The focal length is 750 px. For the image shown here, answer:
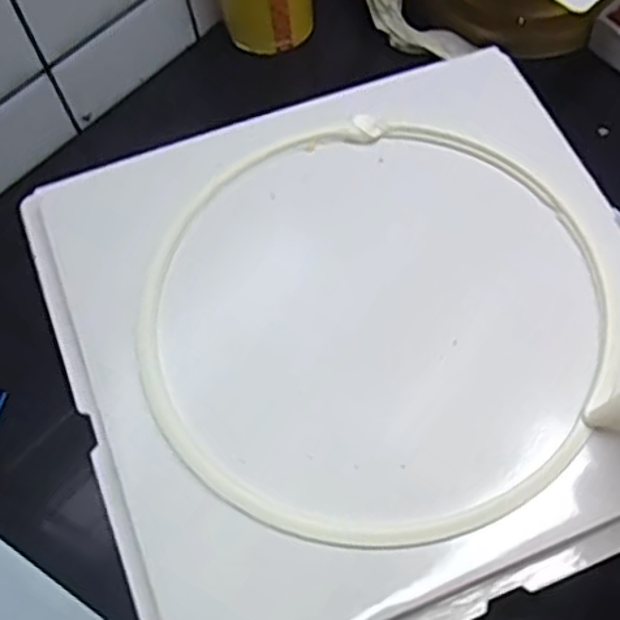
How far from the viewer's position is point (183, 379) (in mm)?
400

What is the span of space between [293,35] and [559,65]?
0.812ft

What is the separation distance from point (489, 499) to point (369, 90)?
0.891 feet

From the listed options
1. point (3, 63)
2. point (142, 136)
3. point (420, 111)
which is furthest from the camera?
point (142, 136)

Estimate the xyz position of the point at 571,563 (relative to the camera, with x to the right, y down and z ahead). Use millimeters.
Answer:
(131, 127, 354)

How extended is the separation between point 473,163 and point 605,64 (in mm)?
317

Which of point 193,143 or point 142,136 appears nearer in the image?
point 193,143

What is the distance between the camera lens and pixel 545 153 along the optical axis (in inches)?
18.72

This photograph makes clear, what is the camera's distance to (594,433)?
1.203 ft

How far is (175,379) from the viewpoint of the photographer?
40.0 cm

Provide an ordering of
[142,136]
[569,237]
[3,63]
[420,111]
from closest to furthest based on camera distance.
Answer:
[569,237]
[420,111]
[3,63]
[142,136]

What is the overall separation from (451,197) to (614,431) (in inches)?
6.76

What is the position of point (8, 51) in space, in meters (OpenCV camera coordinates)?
(-0.234, -0.200, 0.636)

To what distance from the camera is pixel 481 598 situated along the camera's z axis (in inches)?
13.73

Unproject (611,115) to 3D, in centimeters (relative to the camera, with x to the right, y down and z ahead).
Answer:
(27.6, -17.7, 67.9)

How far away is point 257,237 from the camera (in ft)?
1.460

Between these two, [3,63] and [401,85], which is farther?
[3,63]

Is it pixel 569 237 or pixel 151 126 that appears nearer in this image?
pixel 569 237

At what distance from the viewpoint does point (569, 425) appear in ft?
1.201

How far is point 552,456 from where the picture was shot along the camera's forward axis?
362 millimetres

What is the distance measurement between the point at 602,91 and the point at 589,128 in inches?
1.36

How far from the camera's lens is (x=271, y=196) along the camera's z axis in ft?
1.506

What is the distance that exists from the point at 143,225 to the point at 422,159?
0.172 metres
